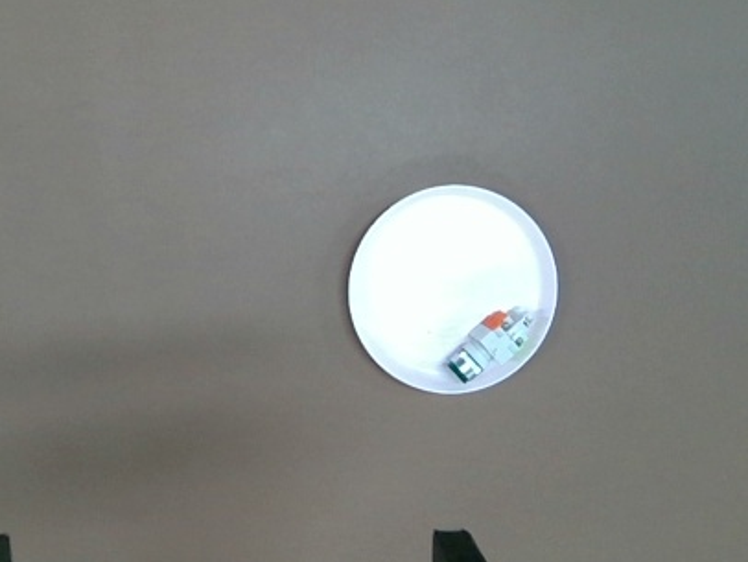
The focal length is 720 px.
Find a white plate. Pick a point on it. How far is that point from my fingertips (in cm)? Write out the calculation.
Where the fingertips would meet: pixel (222, 546), depth ≈ 16.4 cm
White plate: pixel (455, 255), depth ≈ 63.6 cm
Ahead = object depth - fingertip depth = 63.6 - 16.4 = 47.2 cm
Right of the fingertips ≈ 17.7 cm
Down from the fingertips ≈ -8.8 cm
Total distance = √(ahead² + right² + down²) = √(47.2² + 17.7² + (-8.8)²) = 51.2 cm
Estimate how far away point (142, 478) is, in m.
0.66
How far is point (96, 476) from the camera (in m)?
0.66
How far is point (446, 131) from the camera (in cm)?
63.2
